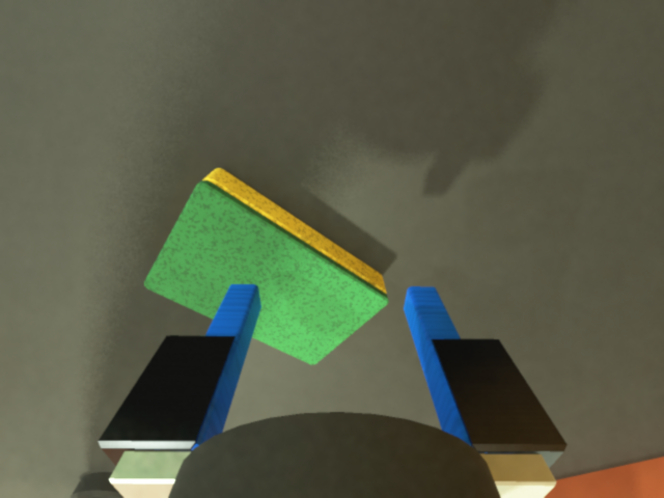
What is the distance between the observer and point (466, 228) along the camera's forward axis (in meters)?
0.157

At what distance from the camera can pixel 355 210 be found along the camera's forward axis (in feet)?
0.494

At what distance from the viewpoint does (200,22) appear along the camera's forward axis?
10.8 centimetres

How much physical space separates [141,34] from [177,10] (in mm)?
18

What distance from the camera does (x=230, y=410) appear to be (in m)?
0.257

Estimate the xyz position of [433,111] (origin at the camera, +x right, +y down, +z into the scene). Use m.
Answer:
(0.045, -0.061, 0.125)

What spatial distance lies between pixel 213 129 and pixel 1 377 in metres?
0.285

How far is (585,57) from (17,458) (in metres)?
0.577

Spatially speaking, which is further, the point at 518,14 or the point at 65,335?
the point at 65,335

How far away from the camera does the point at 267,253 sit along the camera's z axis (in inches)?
5.35

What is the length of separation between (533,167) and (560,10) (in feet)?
0.201

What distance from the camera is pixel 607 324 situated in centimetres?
19.9

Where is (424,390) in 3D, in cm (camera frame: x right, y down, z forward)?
(8.0, 12.3, 24.2)

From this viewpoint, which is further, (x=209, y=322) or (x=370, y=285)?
(x=209, y=322)

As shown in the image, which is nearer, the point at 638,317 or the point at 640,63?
the point at 640,63

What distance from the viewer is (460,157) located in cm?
13.6

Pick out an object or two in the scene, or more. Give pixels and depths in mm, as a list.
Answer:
- sponge [269,256]: 137 mm

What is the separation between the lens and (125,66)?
11.5 cm
